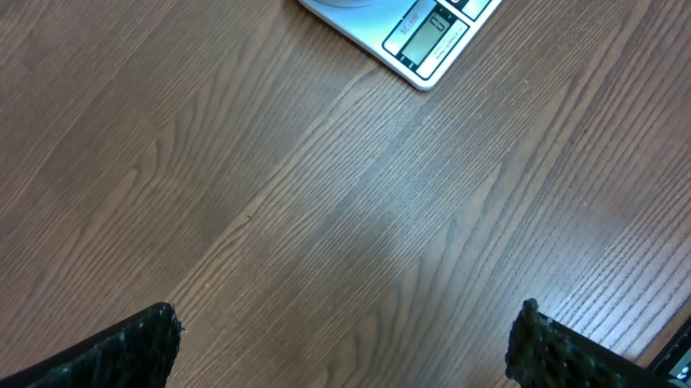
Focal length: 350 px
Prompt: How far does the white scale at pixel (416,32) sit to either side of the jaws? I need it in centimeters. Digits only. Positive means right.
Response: 6.4

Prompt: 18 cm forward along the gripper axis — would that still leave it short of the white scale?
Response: Yes

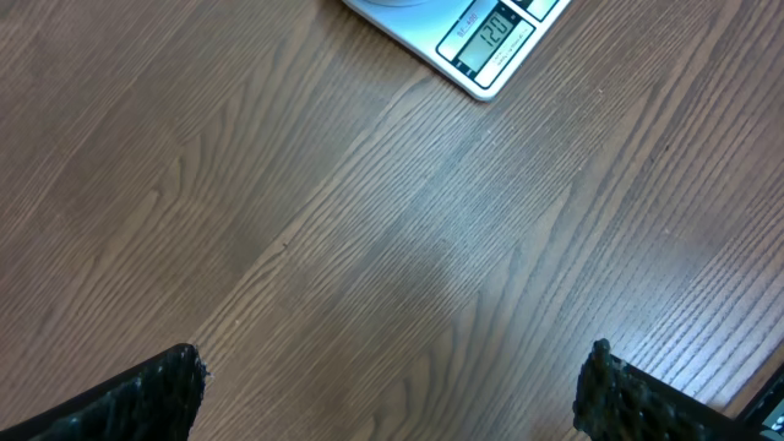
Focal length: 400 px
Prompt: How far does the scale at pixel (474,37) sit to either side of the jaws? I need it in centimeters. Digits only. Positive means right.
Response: 6.8

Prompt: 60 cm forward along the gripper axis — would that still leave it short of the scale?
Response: No

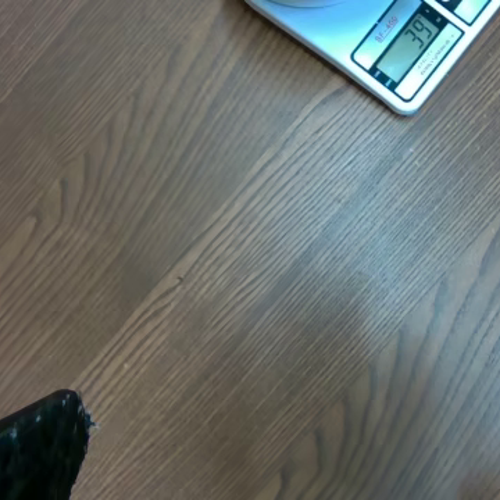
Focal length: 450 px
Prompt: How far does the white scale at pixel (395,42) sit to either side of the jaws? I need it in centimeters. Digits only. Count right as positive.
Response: 6.6

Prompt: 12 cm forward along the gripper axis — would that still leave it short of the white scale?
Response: Yes

